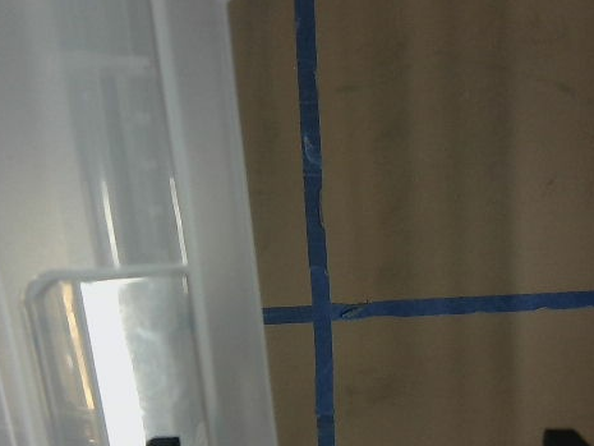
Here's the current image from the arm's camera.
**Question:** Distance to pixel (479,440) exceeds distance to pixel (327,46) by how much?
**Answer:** 4.5 cm

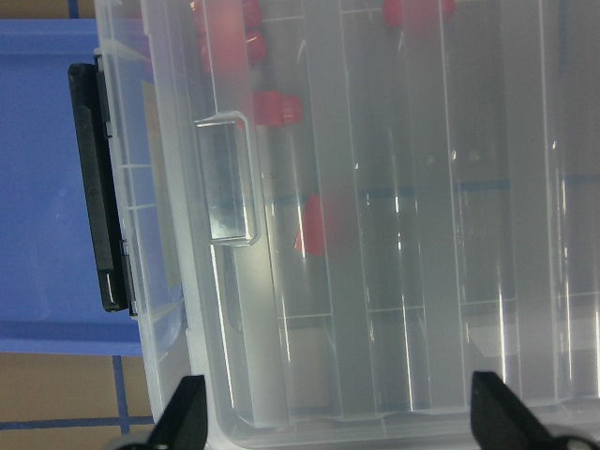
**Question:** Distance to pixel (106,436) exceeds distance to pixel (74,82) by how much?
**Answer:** 18.9 cm

